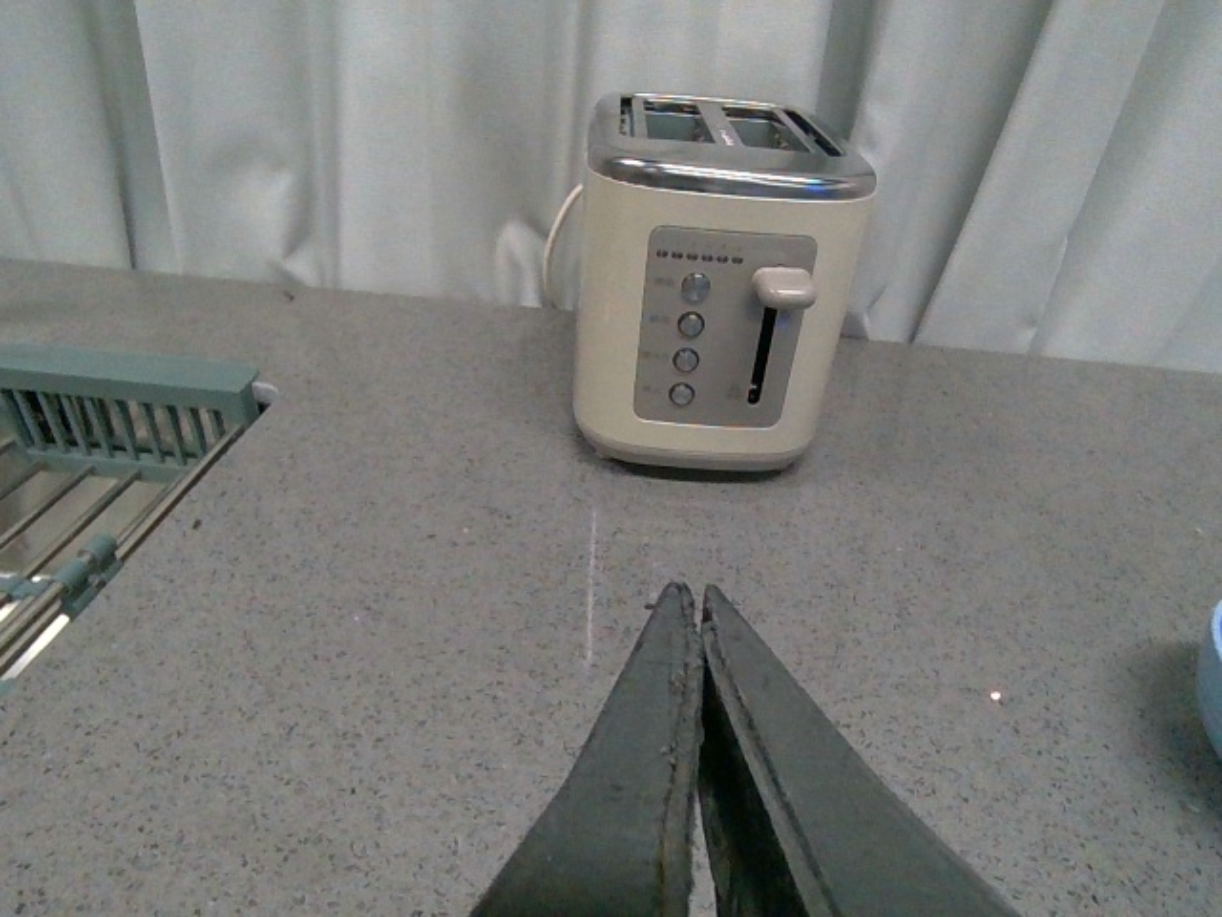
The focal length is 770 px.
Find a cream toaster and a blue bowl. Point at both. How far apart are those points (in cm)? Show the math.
Cream toaster: at (728, 209), depth ≈ 37.7 cm
Blue bowl: at (1211, 650), depth ≈ 31.2 cm
Gap in the image plane ≈ 27.8 cm
Depth gap = 37.7 − 31.2 = 6.5 cm
Straight-line distance = √(gap in the image plane² + depth gap²) = √(27.8² + 6.5²) = 28.5 cm
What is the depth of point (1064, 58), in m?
0.534
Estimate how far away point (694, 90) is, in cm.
58.5
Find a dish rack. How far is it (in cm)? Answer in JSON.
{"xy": [107, 434], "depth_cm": 57.9}
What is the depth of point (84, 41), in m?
0.612
